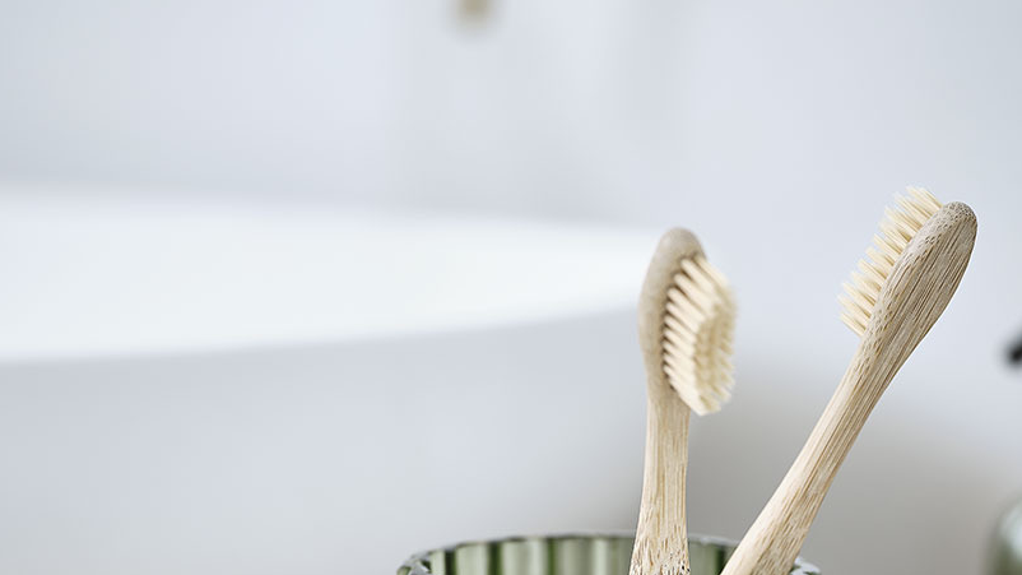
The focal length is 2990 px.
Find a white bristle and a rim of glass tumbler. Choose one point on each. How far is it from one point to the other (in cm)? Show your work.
White bristle: pixel (698, 335), depth ≈ 48.2 cm
Rim of glass tumbler: pixel (428, 573), depth ≈ 52.6 cm
Difference in the image plane ≈ 5.8 cm
Depth difference = 52.6 - 48.2 = 4.4 cm
Total distance = √(difference in the image plane² + depth difference²) = √(5.8² + 4.4²) = 7.3 cm
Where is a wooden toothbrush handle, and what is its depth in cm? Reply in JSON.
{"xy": [806, 486], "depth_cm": 50.3}
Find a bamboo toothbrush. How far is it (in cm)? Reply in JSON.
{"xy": [885, 347], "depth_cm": 49.3}
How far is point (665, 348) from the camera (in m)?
0.49
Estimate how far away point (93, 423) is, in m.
0.69
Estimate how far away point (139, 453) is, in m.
0.69
